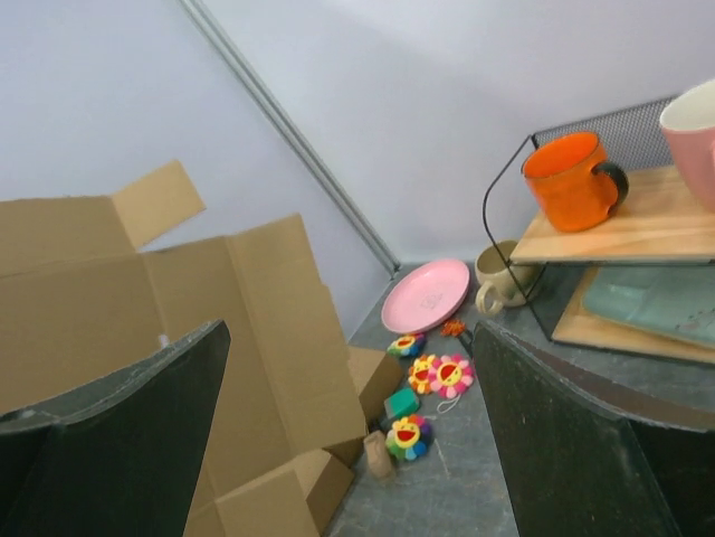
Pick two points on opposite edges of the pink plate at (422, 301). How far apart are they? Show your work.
True size ≈ 19.5 cm
Edges: (384, 325), (467, 270)
Apparent size = √((467 - 384)² + (325 - 270)²) = 100 px
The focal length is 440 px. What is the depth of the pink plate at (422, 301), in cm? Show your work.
Distance from the camera = focal length × true size / apparent size = 440 × 19.5 / 100 = 85.8 cm
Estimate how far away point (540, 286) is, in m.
0.704
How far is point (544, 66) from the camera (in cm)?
55.7
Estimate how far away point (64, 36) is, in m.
0.721
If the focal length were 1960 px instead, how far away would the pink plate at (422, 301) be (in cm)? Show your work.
Distance from the camera = focal length × true size / apparent size = 1960 × 19.5 / 100 = 382.2 cm
